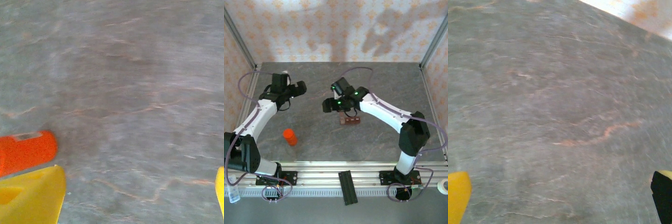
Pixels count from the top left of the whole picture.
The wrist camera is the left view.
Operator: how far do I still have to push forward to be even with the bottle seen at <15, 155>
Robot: 12.8 centimetres.
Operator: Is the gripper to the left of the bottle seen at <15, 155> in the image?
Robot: No.
